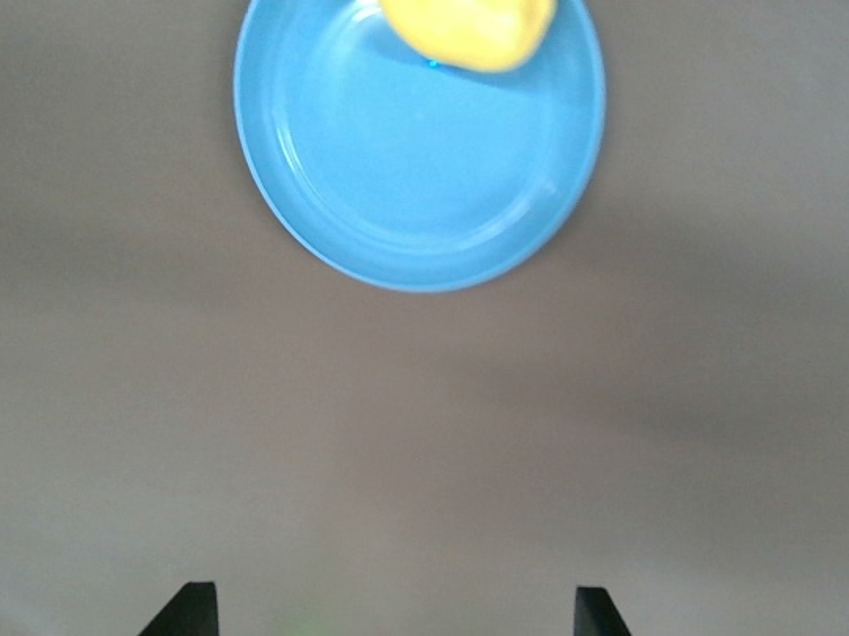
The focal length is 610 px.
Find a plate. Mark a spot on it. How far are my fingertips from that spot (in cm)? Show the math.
Where the fingertips would meet: pixel (401, 597), depth ≈ 16.4 cm
Plate: pixel (407, 168), depth ≈ 35.7 cm
Forward = object depth - fingertip depth = 35.7 - 16.4 = 19.3 cm
Right of the fingertips ≈ -1.0 cm
Down from the fingertips ≈ -18.2 cm
Distance = √(forward² + right² + down²) = √(19.3² + (-1.0)² + (-18.2)²) = 26.5 cm
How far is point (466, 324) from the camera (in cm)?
41.1
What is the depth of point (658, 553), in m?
0.508
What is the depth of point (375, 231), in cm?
37.3
